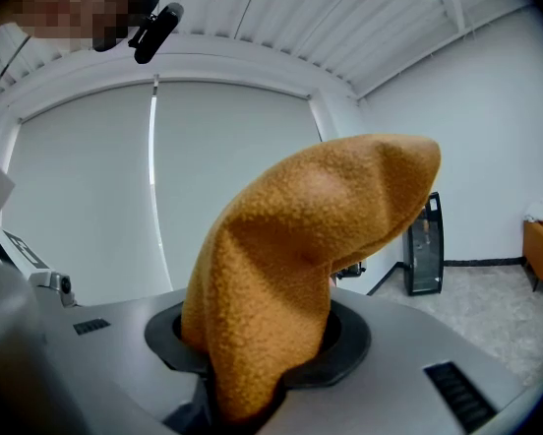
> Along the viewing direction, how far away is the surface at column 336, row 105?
About 4.8 ft
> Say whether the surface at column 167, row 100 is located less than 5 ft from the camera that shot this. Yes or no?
Yes
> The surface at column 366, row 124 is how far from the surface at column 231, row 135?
About 6.6 ft
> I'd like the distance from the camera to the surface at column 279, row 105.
About 4.3 ft
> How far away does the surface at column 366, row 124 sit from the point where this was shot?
About 5.8 ft
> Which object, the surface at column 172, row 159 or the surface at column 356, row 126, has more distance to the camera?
The surface at column 356, row 126
